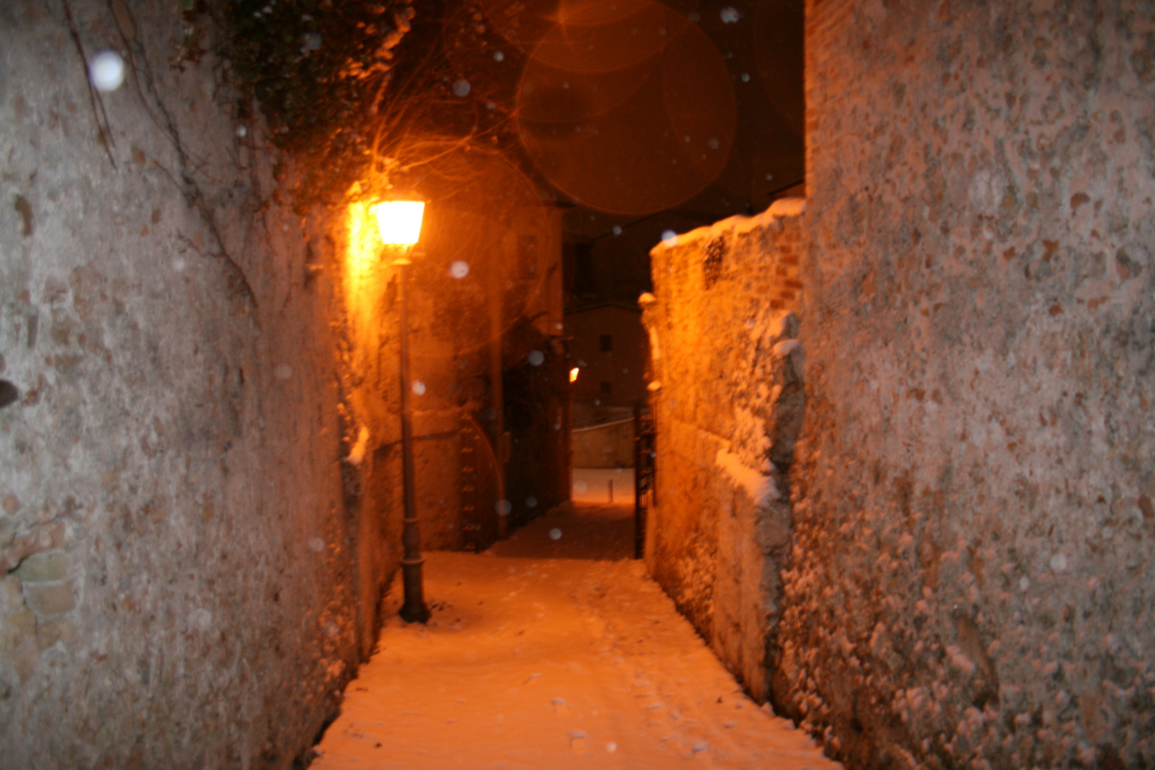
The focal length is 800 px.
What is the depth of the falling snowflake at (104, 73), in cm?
238.3
